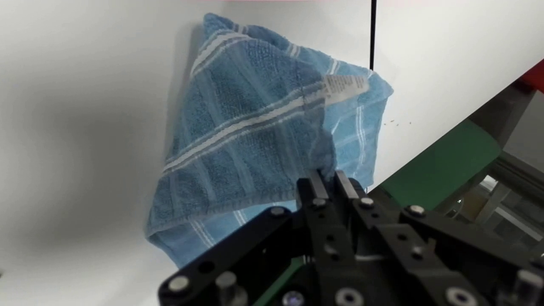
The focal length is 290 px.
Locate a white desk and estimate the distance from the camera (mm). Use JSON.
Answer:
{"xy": [425, 63], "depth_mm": 469}

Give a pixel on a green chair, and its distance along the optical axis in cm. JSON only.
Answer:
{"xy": [442, 165], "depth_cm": 107.5}

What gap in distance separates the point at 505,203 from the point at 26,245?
15.419ft

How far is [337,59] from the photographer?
0.356 meters

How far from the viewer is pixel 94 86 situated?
0.230 m

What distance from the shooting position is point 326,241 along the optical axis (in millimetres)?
93

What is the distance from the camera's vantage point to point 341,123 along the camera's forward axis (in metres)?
0.437

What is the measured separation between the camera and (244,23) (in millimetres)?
265

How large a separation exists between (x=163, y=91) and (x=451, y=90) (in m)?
0.561

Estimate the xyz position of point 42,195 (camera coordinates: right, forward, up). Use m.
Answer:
(-0.201, 0.260, -0.038)

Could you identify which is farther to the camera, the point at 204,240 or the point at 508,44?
the point at 508,44

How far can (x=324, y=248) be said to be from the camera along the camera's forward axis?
0.089 meters

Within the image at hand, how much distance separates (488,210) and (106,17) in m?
4.797

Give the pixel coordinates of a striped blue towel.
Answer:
(250,140)

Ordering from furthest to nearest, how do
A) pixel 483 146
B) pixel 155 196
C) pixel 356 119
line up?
pixel 483 146, pixel 356 119, pixel 155 196

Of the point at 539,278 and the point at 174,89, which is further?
the point at 174,89

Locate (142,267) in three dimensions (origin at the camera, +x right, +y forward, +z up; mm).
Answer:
(-168, 390, -154)

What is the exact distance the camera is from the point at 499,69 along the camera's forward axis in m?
0.649

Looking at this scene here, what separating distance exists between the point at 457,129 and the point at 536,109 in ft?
5.203

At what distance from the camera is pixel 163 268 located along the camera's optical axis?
417 mm

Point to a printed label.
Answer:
[347, 87]
